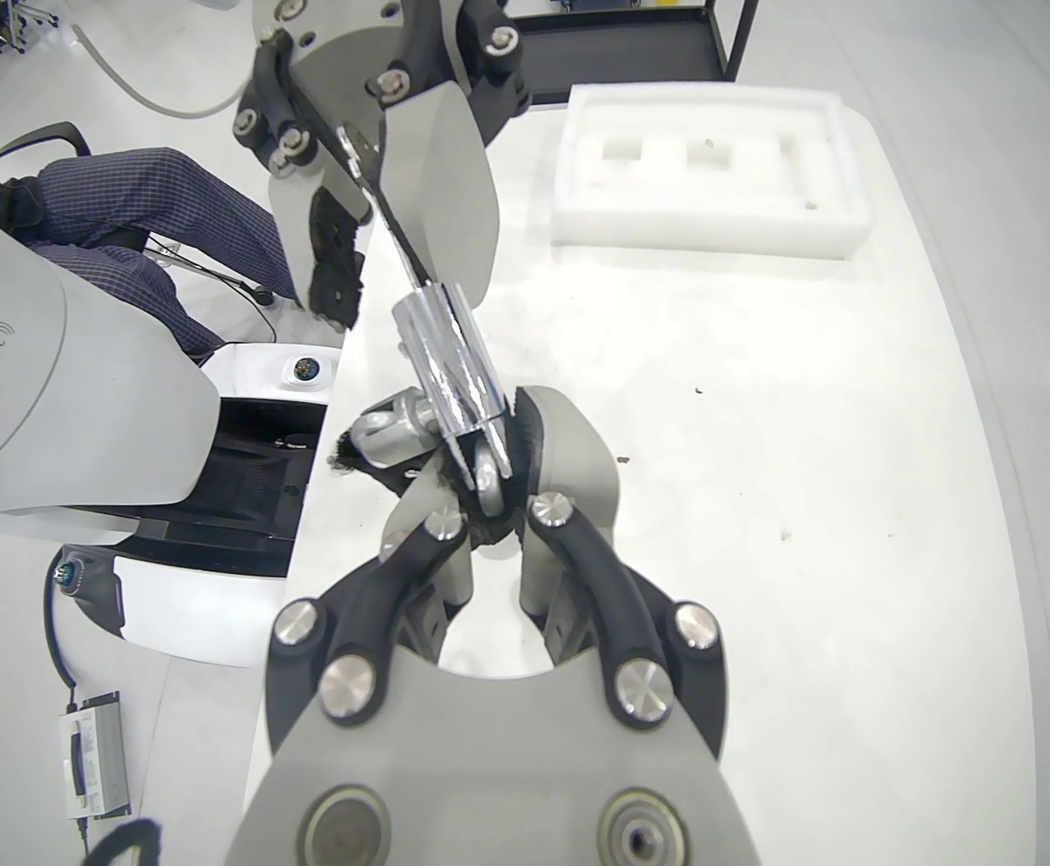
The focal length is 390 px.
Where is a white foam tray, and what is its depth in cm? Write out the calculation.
Location: (668, 166)
Edges: (558, 159), (860, 175)
Size in the image = sqrt((860 - 558)^2 + (175 - 159)^2) = 302 px
Physical size: about 30.2 cm
Depth = focal length * physical size / size in the image = 390 * 30.2 / 302 = 39.0 cm
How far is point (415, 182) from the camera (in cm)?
9.1
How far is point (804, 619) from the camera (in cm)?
27.4
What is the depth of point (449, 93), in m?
0.095
